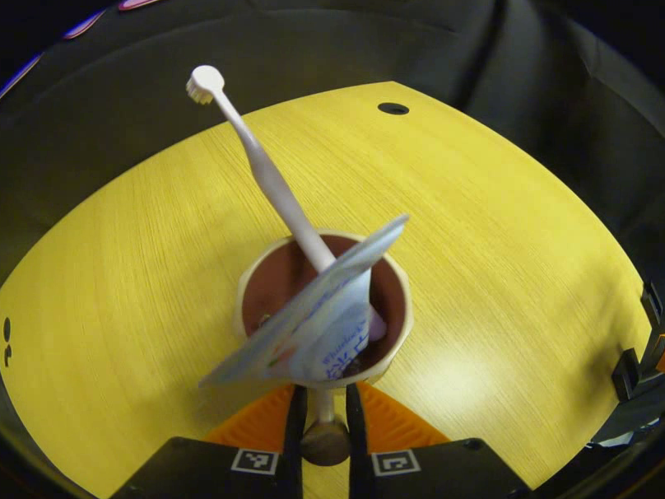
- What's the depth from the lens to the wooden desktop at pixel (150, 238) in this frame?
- 25.4 cm
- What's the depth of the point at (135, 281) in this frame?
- 22.3 cm
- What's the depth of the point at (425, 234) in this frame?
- 25.2 cm
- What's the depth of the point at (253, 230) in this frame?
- 25.6 cm
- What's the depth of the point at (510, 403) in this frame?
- 15.5 cm
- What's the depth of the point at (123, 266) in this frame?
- 23.3 cm
